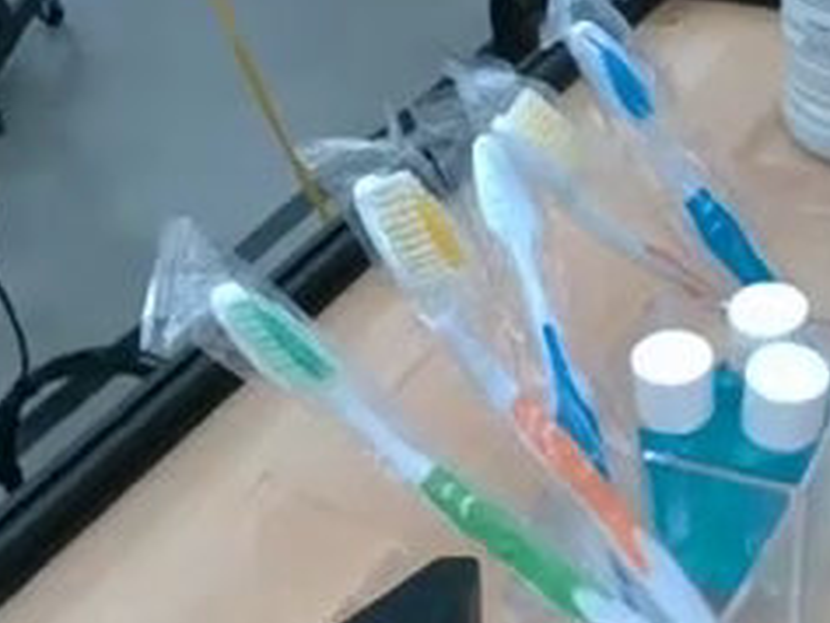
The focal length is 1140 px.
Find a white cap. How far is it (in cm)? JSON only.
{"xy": [677, 362], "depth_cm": 30.5}
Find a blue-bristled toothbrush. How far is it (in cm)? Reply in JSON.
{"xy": [614, 71], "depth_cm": 30.5}
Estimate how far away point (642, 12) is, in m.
0.663
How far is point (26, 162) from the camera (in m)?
2.365
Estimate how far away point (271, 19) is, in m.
2.741
